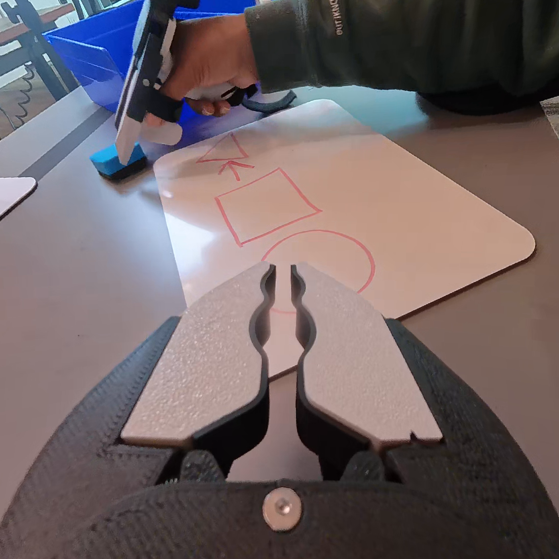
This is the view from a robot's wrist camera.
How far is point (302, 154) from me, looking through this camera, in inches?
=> 13.3 in.
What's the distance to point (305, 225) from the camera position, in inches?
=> 10.4 in.
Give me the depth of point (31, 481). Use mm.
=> 56 mm.
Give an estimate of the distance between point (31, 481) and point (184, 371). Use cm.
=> 3.2 cm.
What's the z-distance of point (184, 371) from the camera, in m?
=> 0.078 m.
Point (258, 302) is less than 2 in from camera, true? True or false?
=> False.
